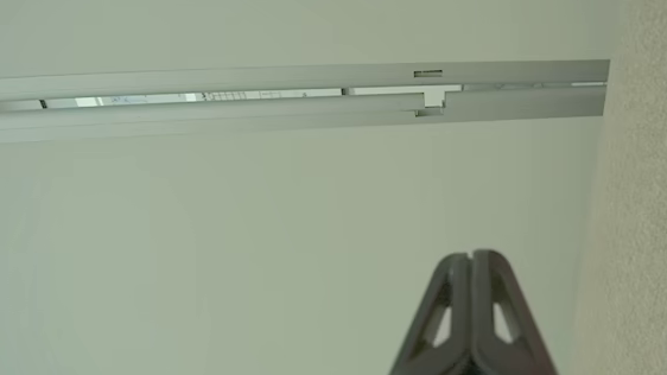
point (x=507, y=199) z-depth: 724 millimetres
point (x=201, y=173) distance to camera: 748 millimetres
range to point (x=590, y=374): 423 millimetres
point (x=590, y=374) to point (x=507, y=199) straight line: 329 millimetres
